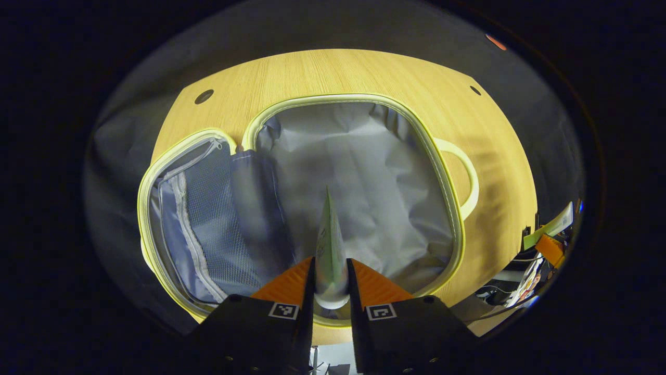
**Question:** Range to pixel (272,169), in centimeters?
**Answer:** 21.6

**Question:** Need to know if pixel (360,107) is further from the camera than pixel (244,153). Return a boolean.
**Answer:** true

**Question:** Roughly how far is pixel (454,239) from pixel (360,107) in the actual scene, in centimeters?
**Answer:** 24.5

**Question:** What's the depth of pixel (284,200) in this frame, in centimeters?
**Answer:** 21.6

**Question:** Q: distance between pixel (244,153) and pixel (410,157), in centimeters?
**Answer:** 22.8

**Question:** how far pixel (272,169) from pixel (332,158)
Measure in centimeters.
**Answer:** 8.9

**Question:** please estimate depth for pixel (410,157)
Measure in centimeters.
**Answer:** 23.0

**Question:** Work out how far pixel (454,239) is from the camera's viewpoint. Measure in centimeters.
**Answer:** 16.8

